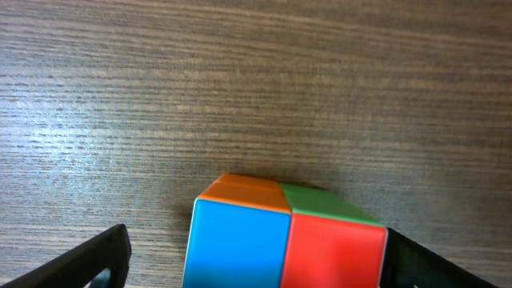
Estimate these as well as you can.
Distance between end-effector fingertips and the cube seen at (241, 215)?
32 mm.
